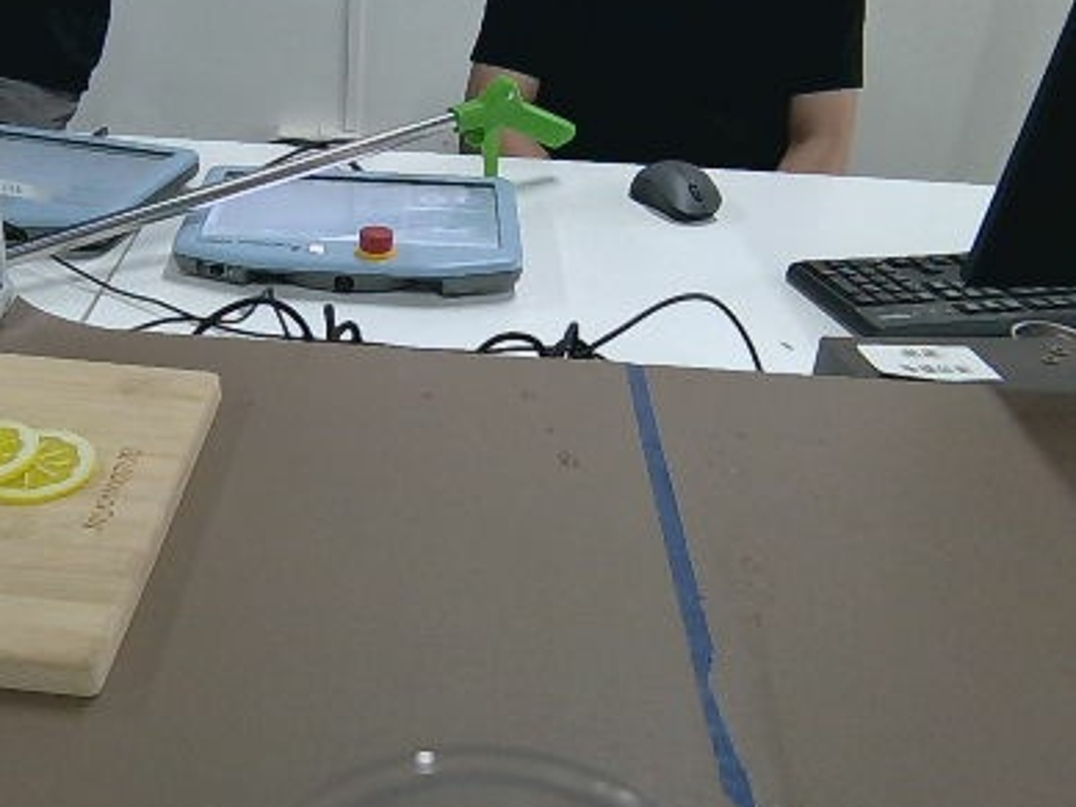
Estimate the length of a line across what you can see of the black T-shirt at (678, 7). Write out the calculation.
Actual span ≈ 46.4 cm
Endpoints: (487, 0), (860, 14)
Span in pixels = √((860 − 487)² + (14 − 0)²) = 373 px
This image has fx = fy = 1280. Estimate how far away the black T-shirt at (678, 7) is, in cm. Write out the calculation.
Distance = focal length × actual span / span in pixels = 1280 × 46.4 / 373 = 159.2 cm
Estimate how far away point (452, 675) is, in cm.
51.0
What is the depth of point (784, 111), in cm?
161.5
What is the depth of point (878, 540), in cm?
60.6
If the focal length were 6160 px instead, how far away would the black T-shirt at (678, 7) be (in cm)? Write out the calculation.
Distance = focal length × actual span / span in pixels = 6160 × 46.4 / 373 = 766.3 cm
